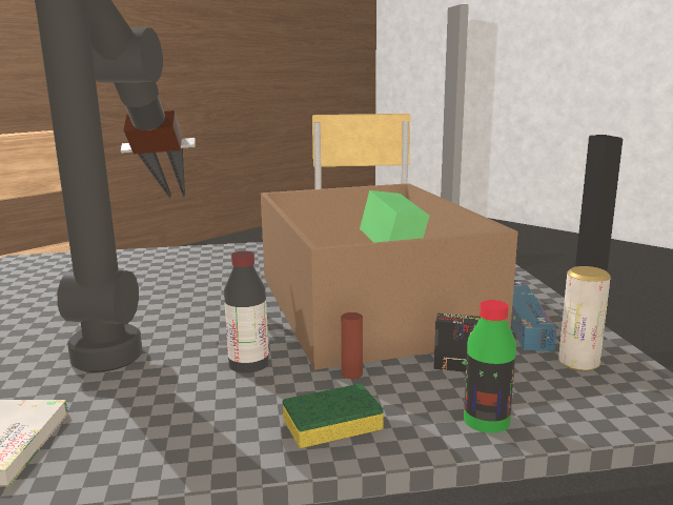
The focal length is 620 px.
Quick sanity check: the can located at (584, 318) more than 2 m out from the camera?
a) No b) Yes

a)

Camera-wise, the surface at (596, 360) or the bottle located at (490, 370), which is closer?
a) the surface at (596, 360) b) the bottle located at (490, 370)

b)

The surface at (14, 495) or the surface at (159, 286), which one's closer?
a) the surface at (159, 286) b) the surface at (14, 495)

b)

Given the surface at (55, 430) and the surface at (69, 312), return the one farther from the camera.
a) the surface at (55, 430) b) the surface at (69, 312)

b)

how far away is the sponge located at (331, 415) from the camera in this shot
a) 0.28 m b) 0.44 m c) 1.08 m d) 0.69 m

d)

In this picture, how far from the camera is the surface at (507, 288)?
a) 0.25 m b) 0.59 m c) 0.90 m d) 0.39 m

c)

How far is the can located at (584, 318) located from the bottle located at (490, 370)?
a) 0.02 m b) 0.21 m c) 0.10 m d) 0.04 m

b)

